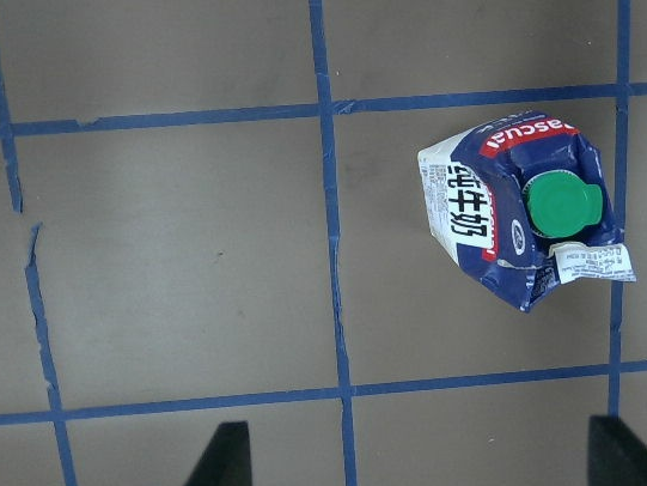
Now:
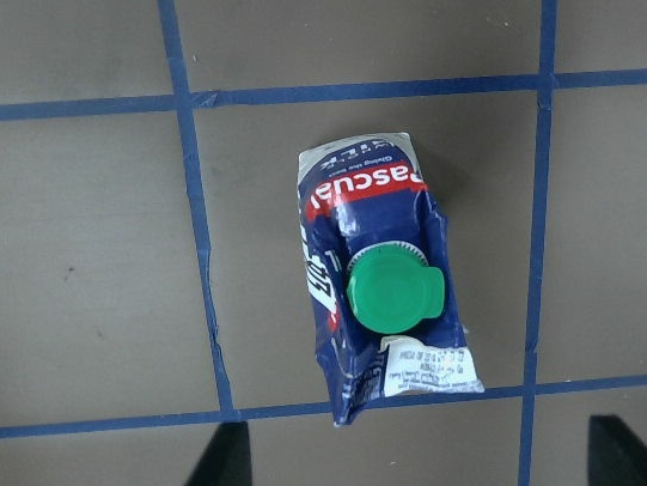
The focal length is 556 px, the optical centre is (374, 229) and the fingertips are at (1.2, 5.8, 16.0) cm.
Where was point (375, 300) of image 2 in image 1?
[550, 211]
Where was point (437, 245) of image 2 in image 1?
[592, 171]
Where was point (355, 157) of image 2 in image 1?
[513, 119]
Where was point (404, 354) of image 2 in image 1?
[570, 256]
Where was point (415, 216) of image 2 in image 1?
[572, 152]
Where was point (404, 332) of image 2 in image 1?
[572, 236]
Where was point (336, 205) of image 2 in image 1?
[510, 146]
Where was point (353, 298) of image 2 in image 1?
[533, 210]
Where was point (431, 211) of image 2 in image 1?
[585, 147]
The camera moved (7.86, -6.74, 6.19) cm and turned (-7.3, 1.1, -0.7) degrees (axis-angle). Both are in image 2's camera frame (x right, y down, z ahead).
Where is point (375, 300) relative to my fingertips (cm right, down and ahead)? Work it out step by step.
Match in image 1: (550, 211)
Lens distortion: small
With the camera's turn undone = (550, 211) rotated by (7.3, -1.1, 0.7) degrees = (541, 142)
Disparity in x = 541 - 375 = 166 px
Pixels from centre = 541 - 374 = 167 px
Depth = (focal length · move right - pixels from centre · move ahead) / disparity = (556 · 7.86 - 167 · 6.19) / 166 = (4370.16 - 1033.73) / 166 = 3336.43 / 166 = 20.1 cm
Right of the camera = (x - centre x) · depth / focal length = (375 - 374) · 20.1 / 556 = 0.0 cm
Down from the camera = (y - centre y) · depth / focal length = (300 - 229) · 20.1 / 556 = 2.6 cm
From the fingertips = (right, down, depth) - fingertips = (0.0, 2.6, 20.1) - (1.2, 5.8, 16.0) = (-1.2, -3.2, 4.1) cm
Between the fingers? no
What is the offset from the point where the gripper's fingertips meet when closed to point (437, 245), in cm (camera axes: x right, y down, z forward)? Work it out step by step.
Match in image 1: (592, 171)
Lens distortion: small
With the camera's turn undone = (592, 171) rotated by (7.3, -1.1, 0.7) degrees = (585, 101)
Disparity in x = 585 - 437 = 148 px
Pixels from centre = 585 - 374 = 211 px
Depth = (focal length · move right - pixels from centre · move ahead) / disparity = (556 · 7.86 - 211 · 6.19) / 148 = (4370.16 - 1306.09) / 148 = 3064.07 / 148 = 20.7 cm
Right of the camera = (x - centre x) · depth / focal length = (437 - 374) · 20.7 / 556 = 2.3 cm
Down from the camera = (y - centre y) · depth / focal length = (245 - 229) · 20.7 / 556 = 0.6 cm
From the fingertips = (right, down, depth) - fingertips = (2.3, 0.6, 20.7) - (1.2, 5.8, 16.0) = (1.1, -5.2, 4.7) cm
Between the fingers? no
